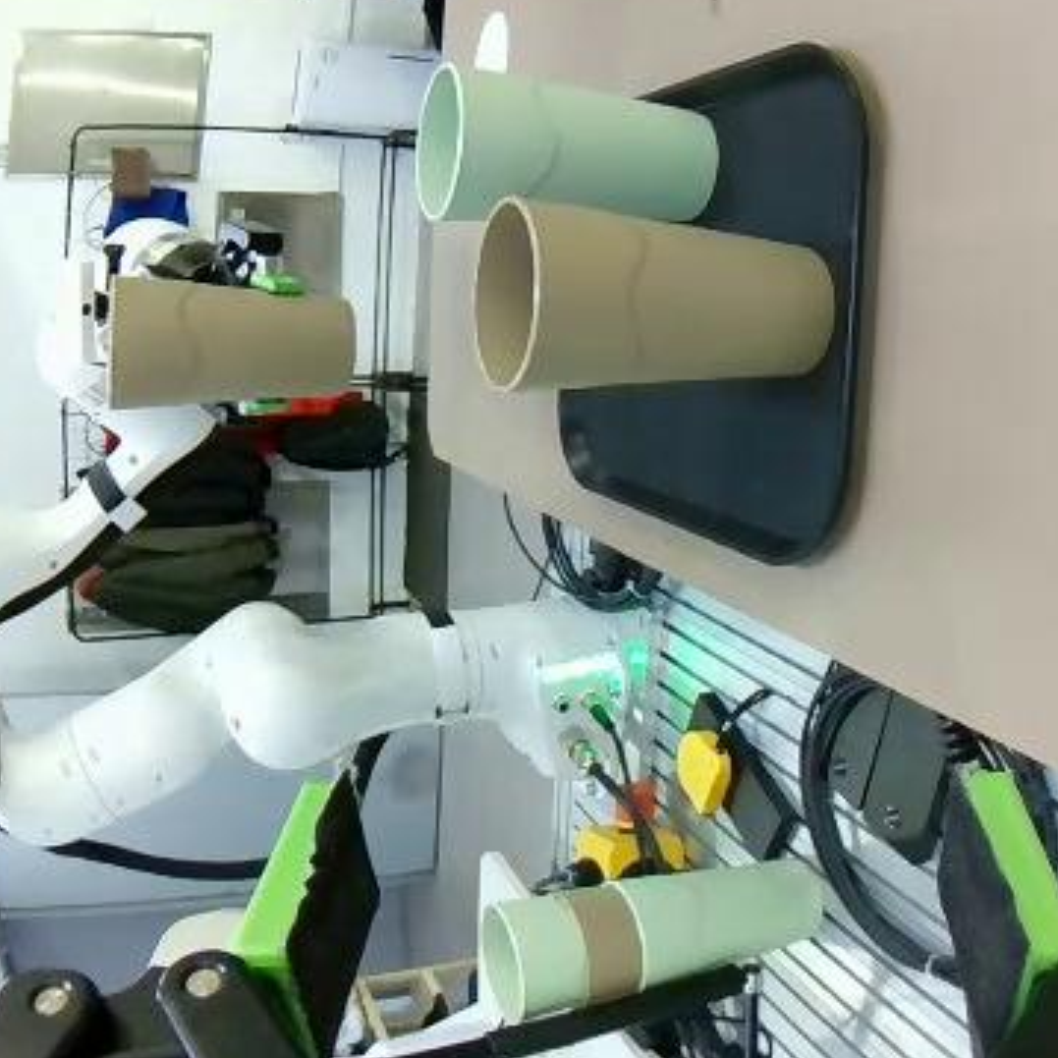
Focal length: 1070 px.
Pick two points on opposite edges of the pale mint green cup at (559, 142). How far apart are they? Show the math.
Real size ~ 17.1 cm
Edges: (419, 142), (717, 142)
Size in the image = 717 - 419 = 298 px
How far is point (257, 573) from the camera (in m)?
3.96
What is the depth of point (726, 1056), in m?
0.85
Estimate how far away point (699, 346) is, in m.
0.48
